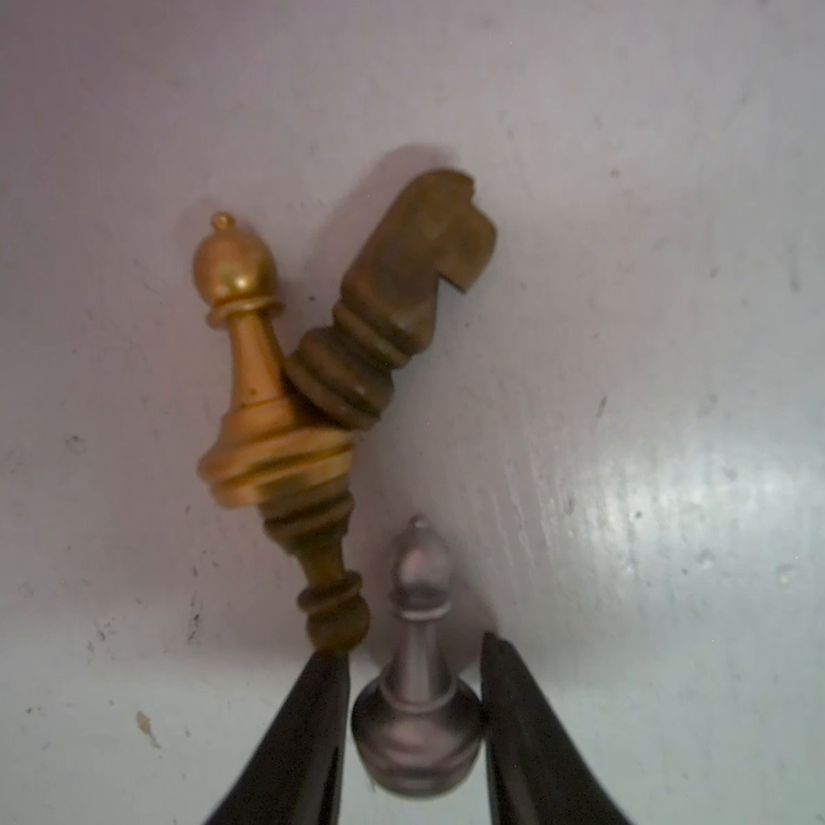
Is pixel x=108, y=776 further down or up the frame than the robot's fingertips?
down

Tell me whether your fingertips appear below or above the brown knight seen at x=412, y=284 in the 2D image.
below

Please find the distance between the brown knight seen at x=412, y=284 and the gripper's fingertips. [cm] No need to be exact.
7 centimeters

